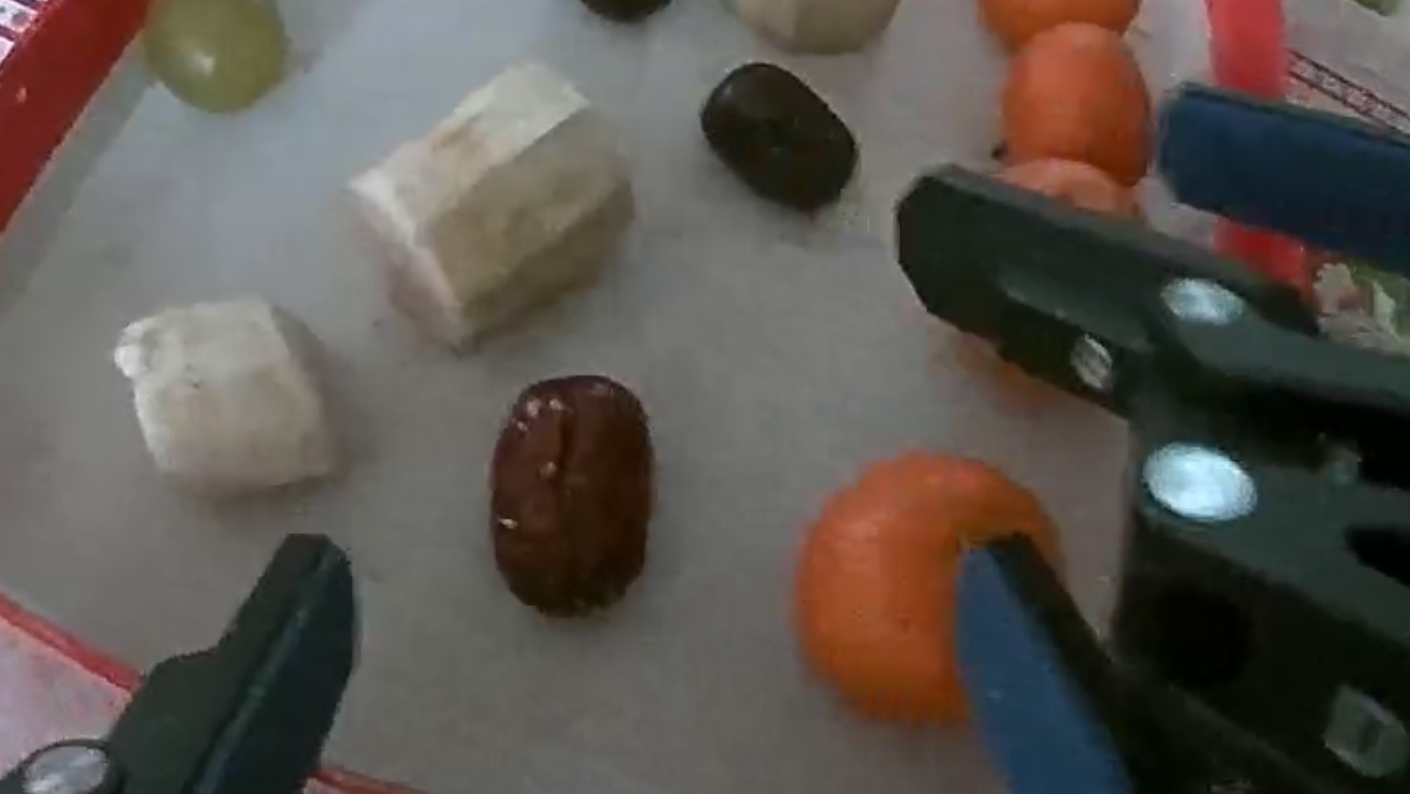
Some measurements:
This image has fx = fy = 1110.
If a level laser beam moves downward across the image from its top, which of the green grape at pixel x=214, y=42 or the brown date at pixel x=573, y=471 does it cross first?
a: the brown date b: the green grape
b: the green grape
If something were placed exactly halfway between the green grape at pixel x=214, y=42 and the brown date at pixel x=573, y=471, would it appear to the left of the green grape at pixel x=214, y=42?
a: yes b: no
b: no
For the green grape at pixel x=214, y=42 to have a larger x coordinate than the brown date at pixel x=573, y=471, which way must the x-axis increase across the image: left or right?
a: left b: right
a: left
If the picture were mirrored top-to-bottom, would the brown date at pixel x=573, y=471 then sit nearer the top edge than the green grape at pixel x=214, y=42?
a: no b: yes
b: yes
